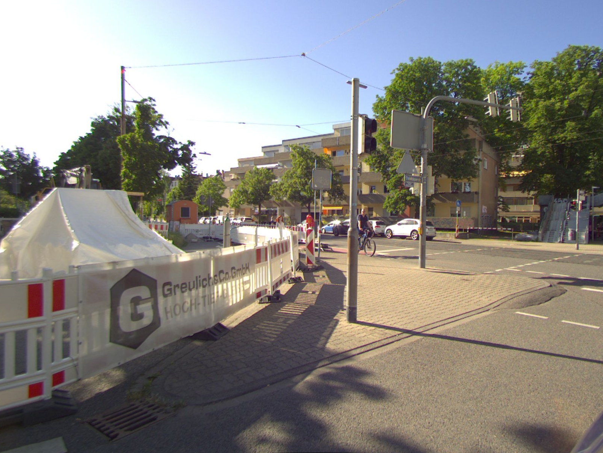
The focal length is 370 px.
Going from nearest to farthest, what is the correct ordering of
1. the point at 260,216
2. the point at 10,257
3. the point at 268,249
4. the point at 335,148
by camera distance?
the point at 268,249, the point at 10,257, the point at 335,148, the point at 260,216

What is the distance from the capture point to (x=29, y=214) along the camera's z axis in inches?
429

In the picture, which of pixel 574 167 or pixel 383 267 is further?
pixel 574 167

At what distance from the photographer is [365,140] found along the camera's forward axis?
5.55 metres

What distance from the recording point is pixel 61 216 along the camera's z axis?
438 inches

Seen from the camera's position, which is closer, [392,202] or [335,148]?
[392,202]

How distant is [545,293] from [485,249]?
11.2m

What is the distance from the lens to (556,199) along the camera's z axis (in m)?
37.2

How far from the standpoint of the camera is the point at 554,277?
9.58 m

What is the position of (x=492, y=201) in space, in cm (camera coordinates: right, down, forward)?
(2275, -289, 4367)

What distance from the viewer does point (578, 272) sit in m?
10.3

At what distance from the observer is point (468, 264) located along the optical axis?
12271mm

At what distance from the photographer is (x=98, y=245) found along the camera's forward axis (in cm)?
1046

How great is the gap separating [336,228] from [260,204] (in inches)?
1301

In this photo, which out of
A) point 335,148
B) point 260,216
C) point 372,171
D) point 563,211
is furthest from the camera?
point 260,216

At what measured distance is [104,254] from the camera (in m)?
10.4

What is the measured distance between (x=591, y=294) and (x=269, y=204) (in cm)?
6688

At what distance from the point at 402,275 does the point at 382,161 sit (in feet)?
114

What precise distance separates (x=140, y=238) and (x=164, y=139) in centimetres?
1943

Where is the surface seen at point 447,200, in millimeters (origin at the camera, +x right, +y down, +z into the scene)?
(16333, -2830, 40997)

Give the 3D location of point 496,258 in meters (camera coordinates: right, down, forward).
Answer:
(7.46, 1.17, 13.97)

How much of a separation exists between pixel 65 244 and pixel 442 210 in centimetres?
3975
